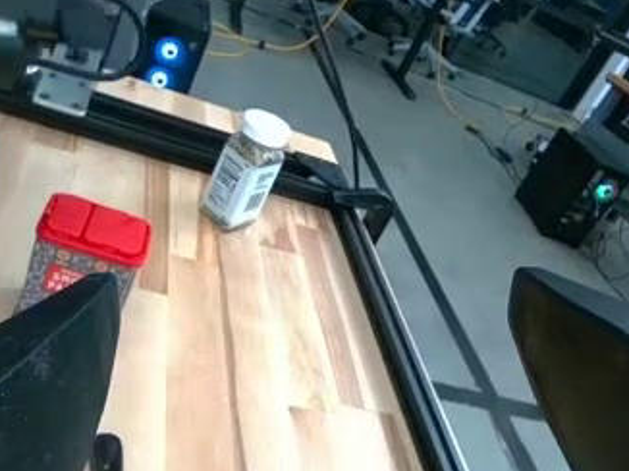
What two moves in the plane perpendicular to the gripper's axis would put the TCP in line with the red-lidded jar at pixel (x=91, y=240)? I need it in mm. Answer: 115 to the left; 95 down
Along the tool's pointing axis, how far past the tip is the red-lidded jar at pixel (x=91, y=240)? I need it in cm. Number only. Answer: 24
